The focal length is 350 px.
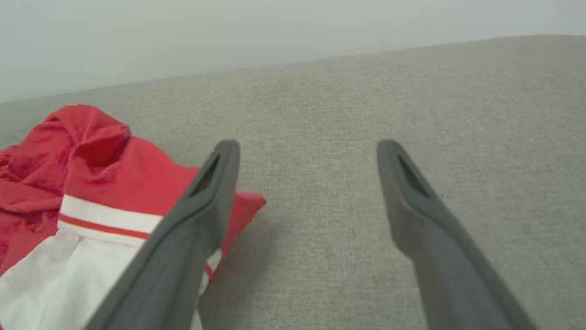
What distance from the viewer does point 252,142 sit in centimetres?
30.9

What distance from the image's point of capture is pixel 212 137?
324 millimetres

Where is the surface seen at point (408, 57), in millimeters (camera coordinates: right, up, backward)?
(139, 129, -400)

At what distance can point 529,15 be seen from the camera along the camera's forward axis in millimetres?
530

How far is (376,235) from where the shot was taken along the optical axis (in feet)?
0.73

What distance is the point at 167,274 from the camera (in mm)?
70

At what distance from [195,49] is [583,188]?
1.925 feet

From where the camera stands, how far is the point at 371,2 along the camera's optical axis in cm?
53.8

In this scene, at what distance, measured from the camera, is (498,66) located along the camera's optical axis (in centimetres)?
34.9

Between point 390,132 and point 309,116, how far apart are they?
3.04 inches

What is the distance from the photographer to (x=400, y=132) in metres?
0.29

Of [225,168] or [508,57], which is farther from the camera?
[508,57]

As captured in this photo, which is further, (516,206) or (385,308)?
(516,206)

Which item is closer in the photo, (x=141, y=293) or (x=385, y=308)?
(x=141, y=293)

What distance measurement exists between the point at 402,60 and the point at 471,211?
23.4 cm

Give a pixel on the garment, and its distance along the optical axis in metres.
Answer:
(13,235), 0.231 metres

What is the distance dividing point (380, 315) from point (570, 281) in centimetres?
10.5

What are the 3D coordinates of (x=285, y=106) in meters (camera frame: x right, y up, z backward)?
(-0.007, 0.060, -0.345)
